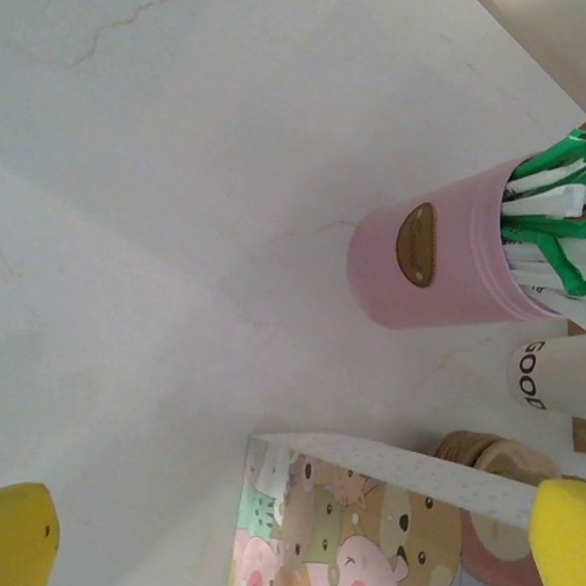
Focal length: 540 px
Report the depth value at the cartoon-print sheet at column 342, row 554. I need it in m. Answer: About 0.257 meters
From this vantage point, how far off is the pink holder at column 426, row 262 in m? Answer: About 0.356 meters
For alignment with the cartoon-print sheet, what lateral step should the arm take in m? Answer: Right by 0.026 meters
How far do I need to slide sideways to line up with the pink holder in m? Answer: Right by 0.091 meters
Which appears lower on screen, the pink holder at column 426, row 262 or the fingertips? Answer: The fingertips
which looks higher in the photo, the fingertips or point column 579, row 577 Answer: The fingertips
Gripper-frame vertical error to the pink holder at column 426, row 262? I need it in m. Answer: Down by 0.054 meters
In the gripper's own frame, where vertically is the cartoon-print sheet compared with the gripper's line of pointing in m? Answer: Down by 0.146 meters
